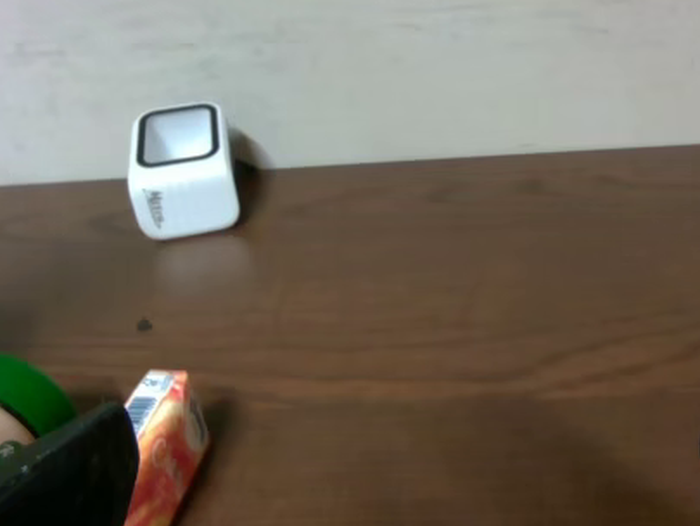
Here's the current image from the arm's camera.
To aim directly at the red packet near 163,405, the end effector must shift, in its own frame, down.
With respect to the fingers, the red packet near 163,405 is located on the left.
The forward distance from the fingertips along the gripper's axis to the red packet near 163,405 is 0.130 m.
